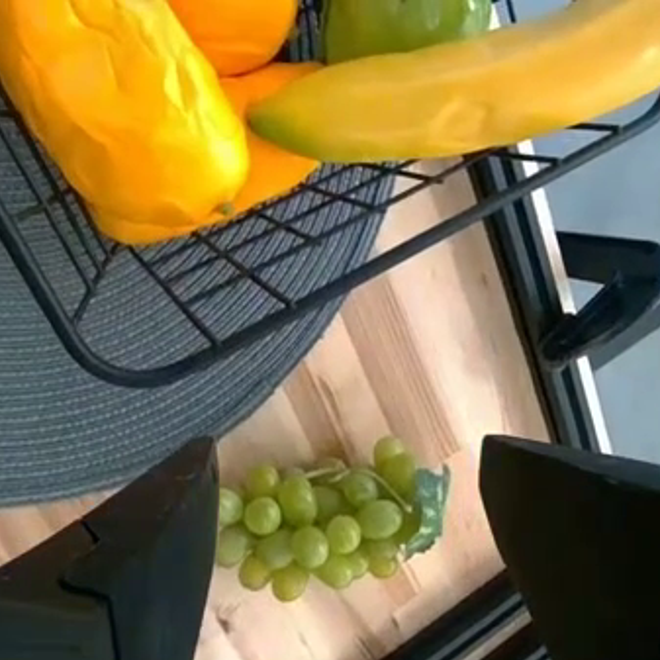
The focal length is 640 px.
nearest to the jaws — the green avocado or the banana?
The banana
